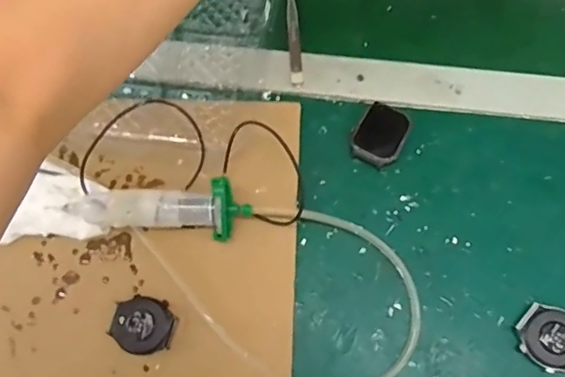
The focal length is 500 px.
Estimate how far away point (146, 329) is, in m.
0.387
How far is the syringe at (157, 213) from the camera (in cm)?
40.4
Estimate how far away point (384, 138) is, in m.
0.422
